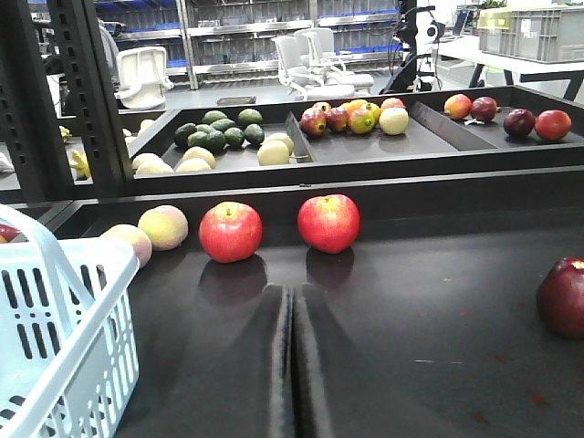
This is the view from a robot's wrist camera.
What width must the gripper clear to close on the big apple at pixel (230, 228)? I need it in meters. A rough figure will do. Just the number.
0.10
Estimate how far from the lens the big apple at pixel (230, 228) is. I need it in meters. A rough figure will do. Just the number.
0.67
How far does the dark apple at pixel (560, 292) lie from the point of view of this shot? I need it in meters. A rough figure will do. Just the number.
0.48
